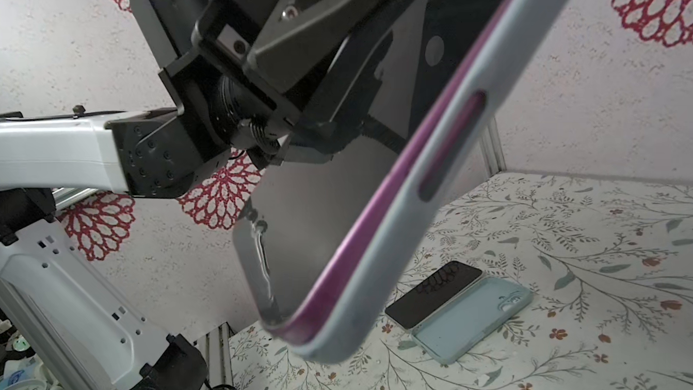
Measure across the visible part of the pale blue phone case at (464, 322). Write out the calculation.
Physical size: about 15.4 cm
Edge pixels: (427, 351), (515, 283)
Size in pixels = sqrt((515 - 427)^2 + (351 - 283)^2) = 111 px
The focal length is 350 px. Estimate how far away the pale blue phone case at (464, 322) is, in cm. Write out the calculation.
Depth = focal length * physical size / size in pixels = 350 * 15.4 / 111 = 48.6 cm
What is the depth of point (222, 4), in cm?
15.7
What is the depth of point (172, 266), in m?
0.717
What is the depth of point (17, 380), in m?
0.865
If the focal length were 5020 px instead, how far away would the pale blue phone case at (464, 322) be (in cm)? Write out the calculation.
Depth = focal length * physical size / size in pixels = 5020 * 15.4 / 111 = 696.5 cm
